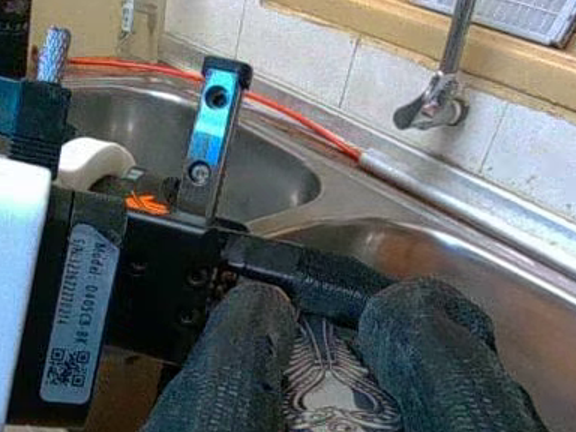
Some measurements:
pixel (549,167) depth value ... 559 millimetres.
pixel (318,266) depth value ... 165 millimetres.
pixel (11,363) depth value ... 102 millimetres.
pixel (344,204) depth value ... 556 millimetres.
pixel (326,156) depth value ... 658 millimetres.
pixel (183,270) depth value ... 151 millimetres.
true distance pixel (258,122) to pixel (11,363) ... 625 millimetres.
